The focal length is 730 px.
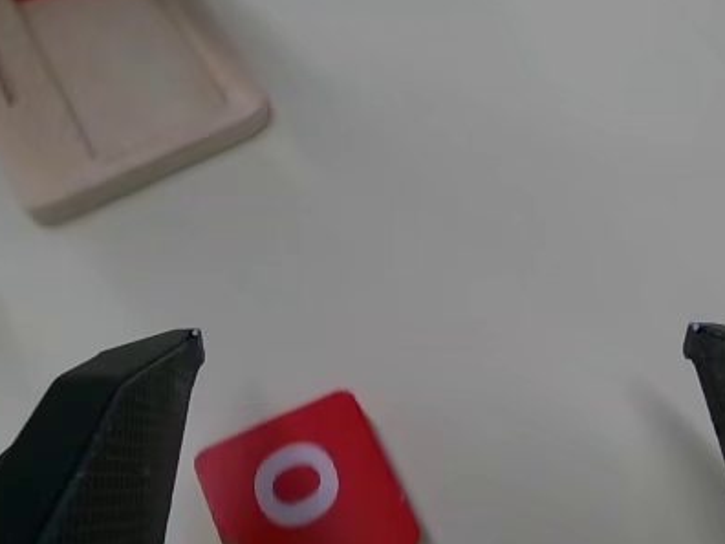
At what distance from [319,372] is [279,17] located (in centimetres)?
9.9

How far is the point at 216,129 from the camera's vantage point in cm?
16.9

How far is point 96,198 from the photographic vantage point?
164mm

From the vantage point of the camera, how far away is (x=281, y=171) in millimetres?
167

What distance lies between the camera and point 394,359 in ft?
0.470

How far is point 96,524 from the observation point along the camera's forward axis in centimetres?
6.6

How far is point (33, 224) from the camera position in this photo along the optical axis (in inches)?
6.28

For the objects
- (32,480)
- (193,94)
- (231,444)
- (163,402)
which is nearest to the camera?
(32,480)

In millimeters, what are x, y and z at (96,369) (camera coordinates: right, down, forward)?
(-30, 11, 82)

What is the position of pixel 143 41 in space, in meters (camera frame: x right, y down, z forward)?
(-0.055, -0.058, 0.183)

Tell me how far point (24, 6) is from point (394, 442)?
0.147m

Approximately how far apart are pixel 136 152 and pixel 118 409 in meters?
0.105

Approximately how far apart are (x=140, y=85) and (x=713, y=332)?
5.49 inches

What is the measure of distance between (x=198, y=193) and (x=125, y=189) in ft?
0.059

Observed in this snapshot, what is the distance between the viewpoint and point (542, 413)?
0.139m

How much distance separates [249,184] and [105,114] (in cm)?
4.0

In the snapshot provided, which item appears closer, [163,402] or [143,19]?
[163,402]

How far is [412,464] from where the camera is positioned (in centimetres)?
13.3

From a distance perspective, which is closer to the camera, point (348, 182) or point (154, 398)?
point (154, 398)

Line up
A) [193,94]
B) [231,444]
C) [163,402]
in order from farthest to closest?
1. [193,94]
2. [231,444]
3. [163,402]

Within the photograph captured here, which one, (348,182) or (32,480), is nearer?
(32,480)

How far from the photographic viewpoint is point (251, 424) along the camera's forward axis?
5.29 inches

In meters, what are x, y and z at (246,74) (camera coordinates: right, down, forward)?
(-0.029, -0.049, 0.179)
